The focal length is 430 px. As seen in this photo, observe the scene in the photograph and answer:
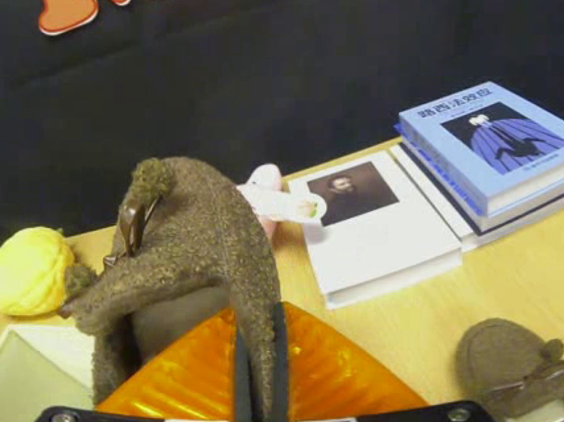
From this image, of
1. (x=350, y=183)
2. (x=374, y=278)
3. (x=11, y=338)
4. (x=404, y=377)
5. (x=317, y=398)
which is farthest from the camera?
(x=350, y=183)

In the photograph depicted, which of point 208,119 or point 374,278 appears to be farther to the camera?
point 208,119

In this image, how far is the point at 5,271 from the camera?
0.528 m

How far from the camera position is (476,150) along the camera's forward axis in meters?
0.458

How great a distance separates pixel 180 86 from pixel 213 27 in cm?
13.3

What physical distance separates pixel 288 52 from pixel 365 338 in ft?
1.778

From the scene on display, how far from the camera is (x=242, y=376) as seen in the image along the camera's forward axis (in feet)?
0.345

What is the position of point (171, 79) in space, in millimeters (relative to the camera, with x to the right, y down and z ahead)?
(-192, -254, 694)

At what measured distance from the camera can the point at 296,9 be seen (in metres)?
0.651

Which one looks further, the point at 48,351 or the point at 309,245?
the point at 309,245

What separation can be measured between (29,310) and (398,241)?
504 millimetres

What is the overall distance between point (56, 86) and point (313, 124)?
1.584 feet

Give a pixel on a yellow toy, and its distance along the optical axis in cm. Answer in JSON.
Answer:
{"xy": [29, 271], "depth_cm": 52.9}

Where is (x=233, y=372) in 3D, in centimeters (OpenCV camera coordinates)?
(-1.2, 5.0, 10.7)

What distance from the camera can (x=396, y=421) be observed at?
7.7cm

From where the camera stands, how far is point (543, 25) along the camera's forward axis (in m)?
0.693

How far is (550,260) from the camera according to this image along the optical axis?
41.4 cm

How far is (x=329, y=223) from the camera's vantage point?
53.7 cm
